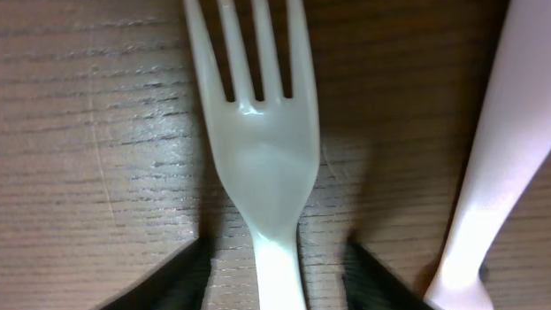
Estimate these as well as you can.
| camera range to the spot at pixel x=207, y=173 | 81 millimeters |
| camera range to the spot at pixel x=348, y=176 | 80 millimeters |
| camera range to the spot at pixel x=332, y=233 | 92 millimeters |
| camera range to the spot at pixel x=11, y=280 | 111 millimeters |
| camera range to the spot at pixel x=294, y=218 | 81 millimeters |
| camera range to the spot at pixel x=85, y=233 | 96 millimeters |
